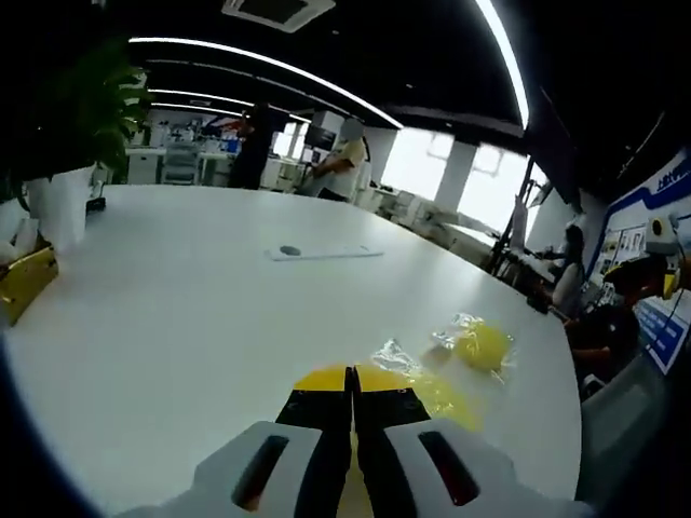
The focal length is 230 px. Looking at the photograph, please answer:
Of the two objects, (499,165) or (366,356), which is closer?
(366,356)

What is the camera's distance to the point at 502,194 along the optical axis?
12.703 ft

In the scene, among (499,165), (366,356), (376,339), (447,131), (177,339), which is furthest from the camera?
(447,131)

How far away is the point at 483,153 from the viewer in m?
4.062

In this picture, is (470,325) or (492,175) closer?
(470,325)

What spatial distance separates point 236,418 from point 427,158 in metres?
5.833

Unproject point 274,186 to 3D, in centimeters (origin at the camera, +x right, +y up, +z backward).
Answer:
(-196.3, 190.4, -553.7)

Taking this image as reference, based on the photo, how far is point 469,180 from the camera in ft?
14.295

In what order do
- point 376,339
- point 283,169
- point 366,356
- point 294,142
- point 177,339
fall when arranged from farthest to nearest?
point 294,142 → point 283,169 → point 376,339 → point 366,356 → point 177,339

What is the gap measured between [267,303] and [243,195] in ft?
2.039

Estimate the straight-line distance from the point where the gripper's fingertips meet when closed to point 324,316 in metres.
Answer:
0.155

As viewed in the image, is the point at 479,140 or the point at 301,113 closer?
the point at 479,140

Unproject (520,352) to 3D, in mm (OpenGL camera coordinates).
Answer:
(313, -171, -305)

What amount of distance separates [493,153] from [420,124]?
6.469 feet

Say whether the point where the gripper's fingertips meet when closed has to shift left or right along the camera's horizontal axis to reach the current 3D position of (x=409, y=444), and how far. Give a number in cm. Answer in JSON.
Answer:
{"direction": "right", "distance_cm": 1.9}

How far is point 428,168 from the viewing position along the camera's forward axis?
4976mm

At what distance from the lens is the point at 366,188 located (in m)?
3.747

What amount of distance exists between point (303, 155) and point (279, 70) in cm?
244.8

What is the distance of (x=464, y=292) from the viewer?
501 millimetres

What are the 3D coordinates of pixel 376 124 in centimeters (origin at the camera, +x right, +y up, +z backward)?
(77.7, 397.9, -590.6)

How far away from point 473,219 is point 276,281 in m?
4.808

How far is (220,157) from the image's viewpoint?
2378mm

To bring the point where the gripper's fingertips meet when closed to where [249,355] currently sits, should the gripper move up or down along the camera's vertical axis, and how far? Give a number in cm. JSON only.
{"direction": "down", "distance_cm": 3.7}

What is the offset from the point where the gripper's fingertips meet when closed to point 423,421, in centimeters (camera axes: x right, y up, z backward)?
(2.6, 0.0, 6.9)

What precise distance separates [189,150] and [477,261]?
3.529 metres

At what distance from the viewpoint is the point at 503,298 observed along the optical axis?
0.562 metres

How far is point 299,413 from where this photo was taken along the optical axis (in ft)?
0.214
